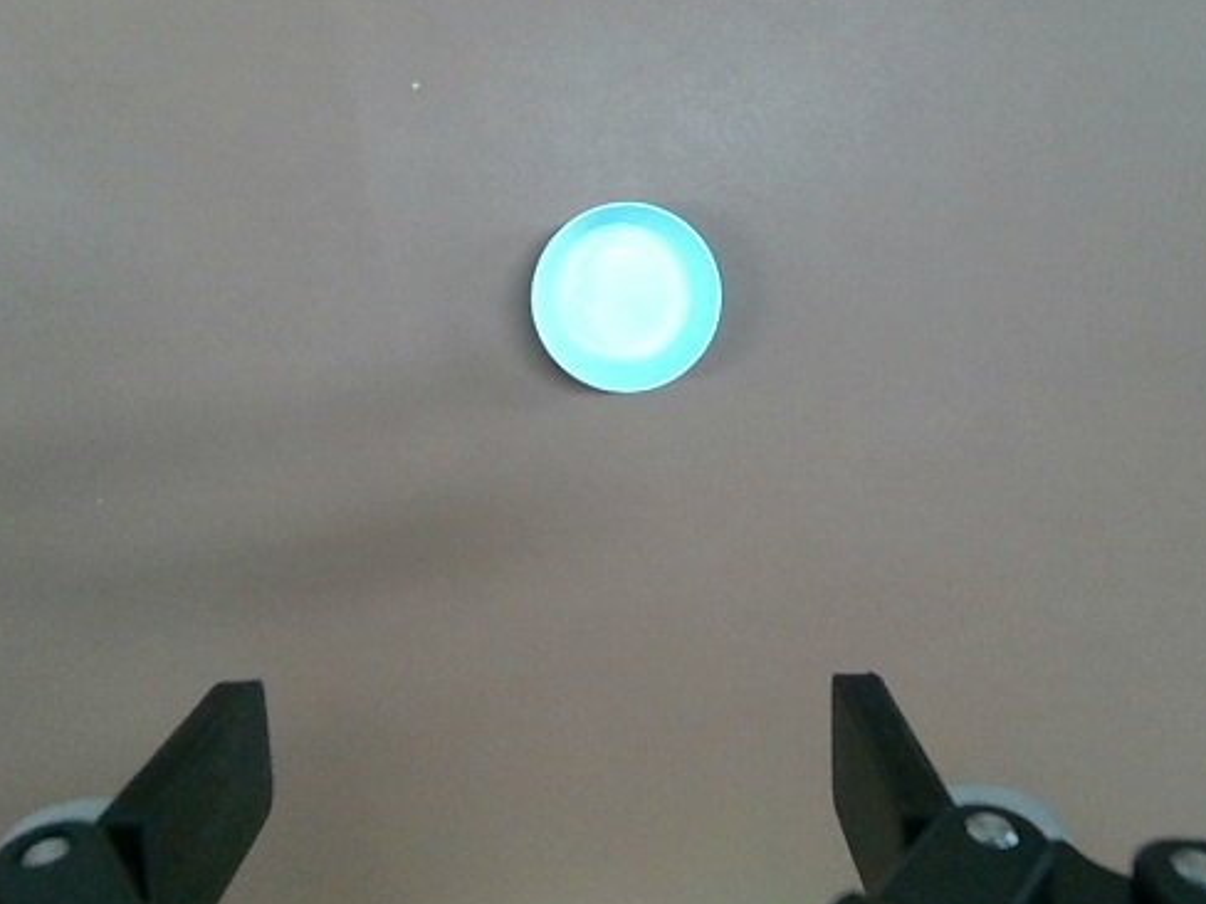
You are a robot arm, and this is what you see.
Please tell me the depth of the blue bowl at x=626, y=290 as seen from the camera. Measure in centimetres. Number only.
63.5
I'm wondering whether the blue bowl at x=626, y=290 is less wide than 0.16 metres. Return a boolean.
True
